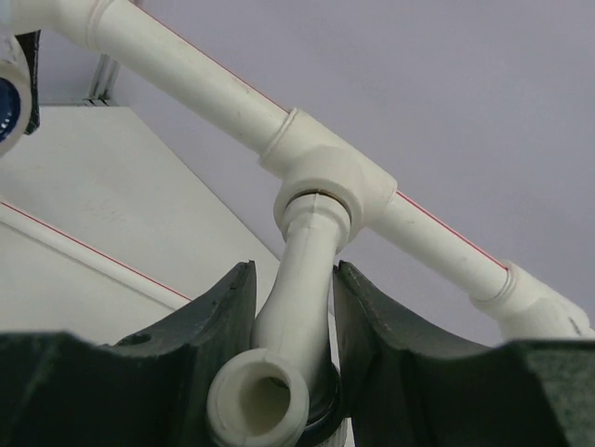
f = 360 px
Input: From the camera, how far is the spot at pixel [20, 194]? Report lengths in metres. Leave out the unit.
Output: 0.505
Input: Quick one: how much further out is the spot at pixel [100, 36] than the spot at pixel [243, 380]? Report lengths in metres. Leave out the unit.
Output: 0.062
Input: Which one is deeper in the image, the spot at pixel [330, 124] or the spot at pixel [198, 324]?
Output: spot at pixel [330, 124]
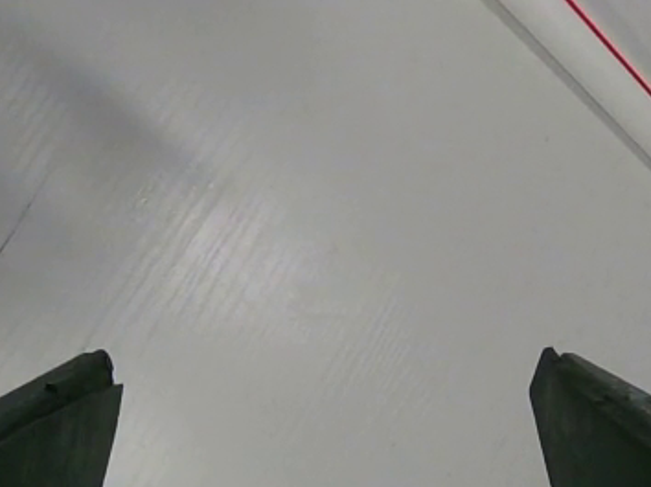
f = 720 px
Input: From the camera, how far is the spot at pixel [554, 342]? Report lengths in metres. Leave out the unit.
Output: 0.352
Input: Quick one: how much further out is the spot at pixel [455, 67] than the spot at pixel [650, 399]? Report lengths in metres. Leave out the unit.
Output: 0.180
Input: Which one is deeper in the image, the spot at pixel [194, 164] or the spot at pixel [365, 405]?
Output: spot at pixel [365, 405]
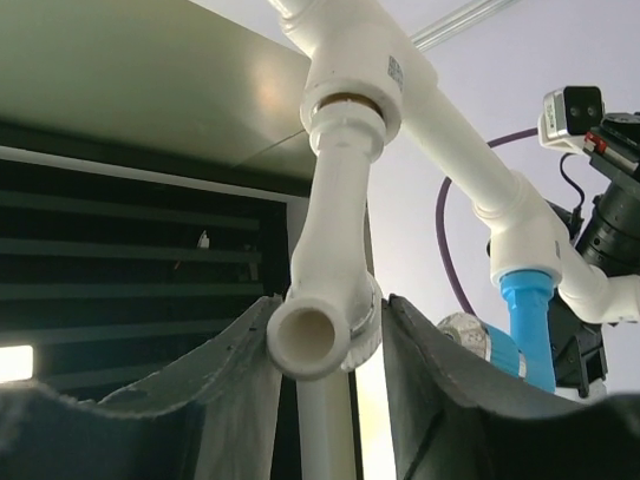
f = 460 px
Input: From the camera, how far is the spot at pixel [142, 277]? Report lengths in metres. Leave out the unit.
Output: 1.705
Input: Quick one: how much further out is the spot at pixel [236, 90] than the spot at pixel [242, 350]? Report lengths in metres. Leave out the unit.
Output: 1.233
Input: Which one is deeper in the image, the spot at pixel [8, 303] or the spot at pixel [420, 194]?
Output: spot at pixel [8, 303]
